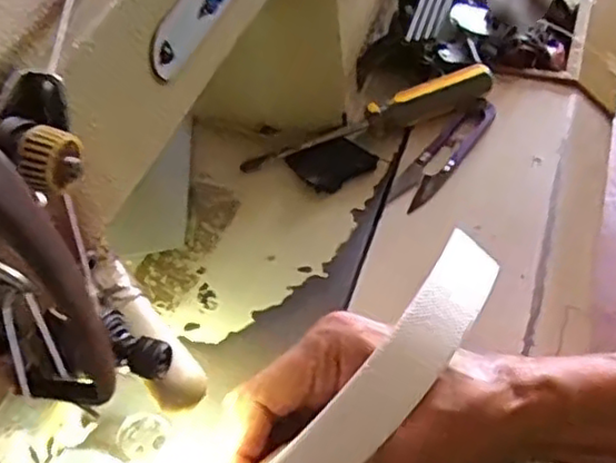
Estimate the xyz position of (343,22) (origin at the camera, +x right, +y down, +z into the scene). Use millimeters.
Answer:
(20, -119, 403)

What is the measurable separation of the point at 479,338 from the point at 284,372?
0.120m

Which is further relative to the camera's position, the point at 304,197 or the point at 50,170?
the point at 304,197

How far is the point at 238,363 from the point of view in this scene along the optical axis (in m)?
0.357

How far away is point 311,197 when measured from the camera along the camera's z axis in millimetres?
427

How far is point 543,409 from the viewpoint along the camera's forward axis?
28.0cm

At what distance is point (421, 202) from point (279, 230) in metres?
0.086

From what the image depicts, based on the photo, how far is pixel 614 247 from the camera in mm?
1332

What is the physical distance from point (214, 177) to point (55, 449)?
0.616ft

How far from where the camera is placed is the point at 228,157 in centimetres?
45.1

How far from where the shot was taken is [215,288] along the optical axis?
389 mm

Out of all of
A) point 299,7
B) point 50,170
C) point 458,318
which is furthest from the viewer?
point 299,7

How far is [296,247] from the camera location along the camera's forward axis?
40.4 centimetres

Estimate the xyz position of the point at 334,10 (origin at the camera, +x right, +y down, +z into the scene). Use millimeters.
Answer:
(15, -123, 393)

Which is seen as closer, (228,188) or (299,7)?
(299,7)

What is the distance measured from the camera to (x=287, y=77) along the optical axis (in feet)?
1.413

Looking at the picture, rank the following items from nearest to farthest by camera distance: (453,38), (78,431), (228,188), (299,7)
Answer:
1. (78,431)
2. (299,7)
3. (228,188)
4. (453,38)

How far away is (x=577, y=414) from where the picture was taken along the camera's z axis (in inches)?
11.12

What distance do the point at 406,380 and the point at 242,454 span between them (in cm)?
6.8

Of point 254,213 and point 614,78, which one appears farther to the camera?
point 614,78

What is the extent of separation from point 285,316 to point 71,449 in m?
0.123

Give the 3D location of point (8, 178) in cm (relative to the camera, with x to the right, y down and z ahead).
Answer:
(-5.6, -1.0, 13.2)

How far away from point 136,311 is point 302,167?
211 mm
